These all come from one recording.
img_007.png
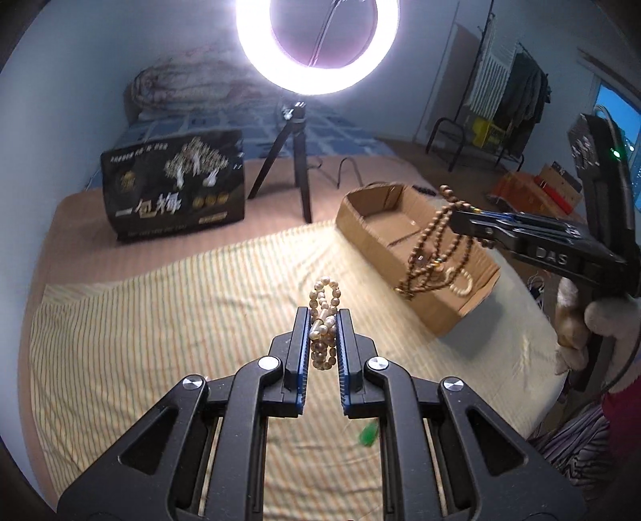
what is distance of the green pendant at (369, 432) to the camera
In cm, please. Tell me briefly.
Estimated at 21 cm.
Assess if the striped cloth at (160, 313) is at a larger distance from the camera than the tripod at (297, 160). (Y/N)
N
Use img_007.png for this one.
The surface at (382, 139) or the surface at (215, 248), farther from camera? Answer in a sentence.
That would be the surface at (382, 139).
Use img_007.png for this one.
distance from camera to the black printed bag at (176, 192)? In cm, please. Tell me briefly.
32 cm.
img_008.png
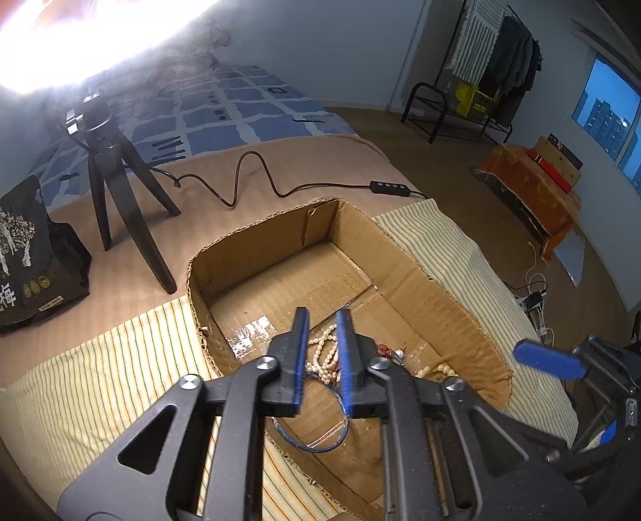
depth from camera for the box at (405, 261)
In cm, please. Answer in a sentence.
Its depth is about 22 cm.
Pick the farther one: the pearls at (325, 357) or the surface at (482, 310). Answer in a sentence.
The farther one is the surface at (482, 310).
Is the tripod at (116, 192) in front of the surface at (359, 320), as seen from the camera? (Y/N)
Y
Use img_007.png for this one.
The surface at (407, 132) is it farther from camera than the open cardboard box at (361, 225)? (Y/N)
Y
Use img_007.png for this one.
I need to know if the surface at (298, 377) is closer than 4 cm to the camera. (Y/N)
N
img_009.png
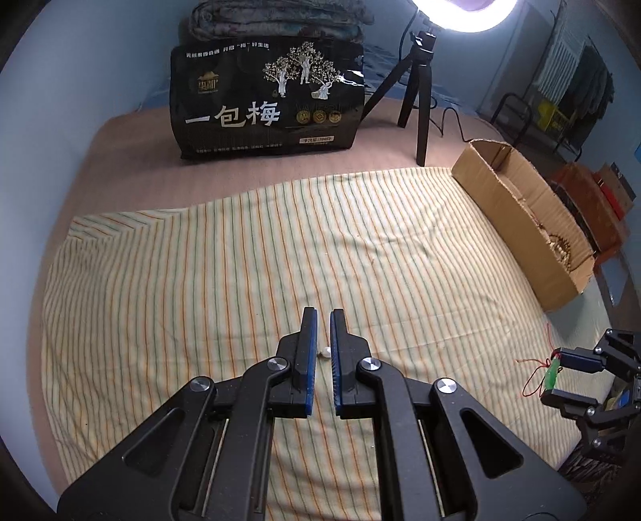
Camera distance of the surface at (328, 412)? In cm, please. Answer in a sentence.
I'd say 15 cm.
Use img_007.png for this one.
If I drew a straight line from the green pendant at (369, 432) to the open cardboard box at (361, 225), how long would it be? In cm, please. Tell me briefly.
Straight line: 27 cm.
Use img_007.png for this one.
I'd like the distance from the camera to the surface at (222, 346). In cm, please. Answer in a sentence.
I'd say 25 cm.
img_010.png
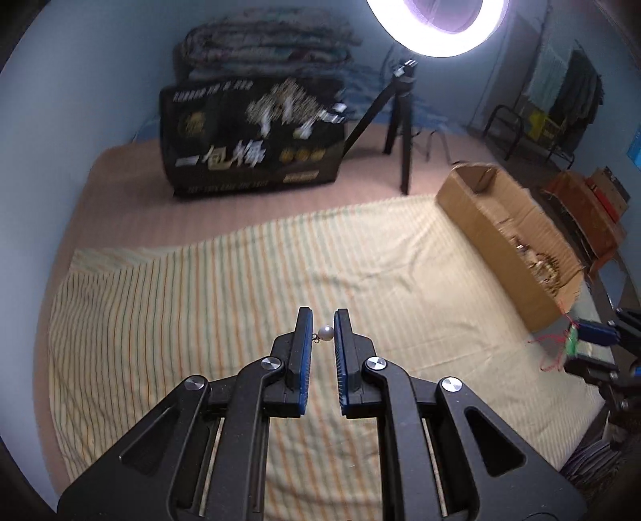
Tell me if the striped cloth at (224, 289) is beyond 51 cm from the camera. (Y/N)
N
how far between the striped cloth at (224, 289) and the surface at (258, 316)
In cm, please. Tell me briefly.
Best guess: 4 cm.
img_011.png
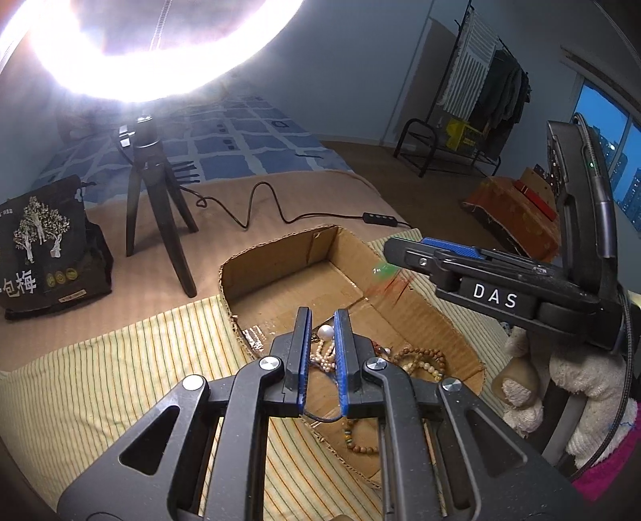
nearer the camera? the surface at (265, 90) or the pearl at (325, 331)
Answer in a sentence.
The pearl at (325, 331) is in front.
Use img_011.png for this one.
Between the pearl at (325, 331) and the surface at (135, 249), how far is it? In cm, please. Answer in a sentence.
My estimate is 29 cm.
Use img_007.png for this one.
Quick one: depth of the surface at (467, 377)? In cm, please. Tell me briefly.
Around 26 cm.
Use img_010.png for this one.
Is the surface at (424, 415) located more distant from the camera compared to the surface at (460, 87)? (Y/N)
N
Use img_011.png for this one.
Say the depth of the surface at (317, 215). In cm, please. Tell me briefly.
43 cm.
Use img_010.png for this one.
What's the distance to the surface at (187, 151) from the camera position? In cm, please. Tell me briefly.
Somewhere near 25 cm.
